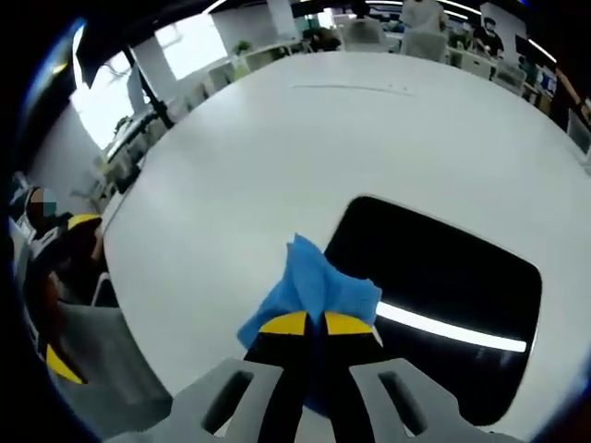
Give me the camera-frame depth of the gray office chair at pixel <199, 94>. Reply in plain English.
The range from the camera to the gray office chair at pixel <199, 94> is 3.402 m.
